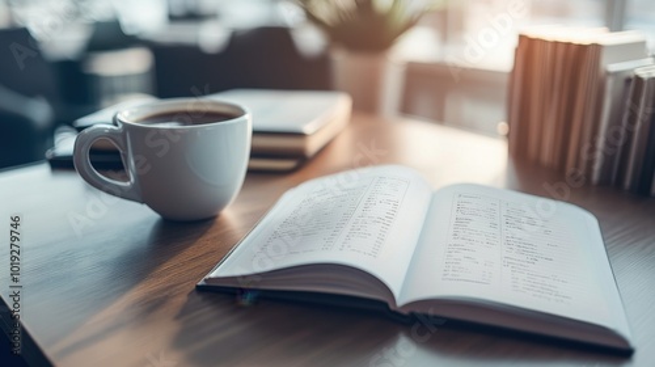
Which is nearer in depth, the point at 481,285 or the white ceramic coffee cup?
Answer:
The point at 481,285
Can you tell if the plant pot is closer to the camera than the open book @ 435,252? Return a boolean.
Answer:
False
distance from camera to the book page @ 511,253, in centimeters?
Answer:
60.7 cm
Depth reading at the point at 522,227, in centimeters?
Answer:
64.3 cm
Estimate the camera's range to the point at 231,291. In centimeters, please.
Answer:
59.6 cm
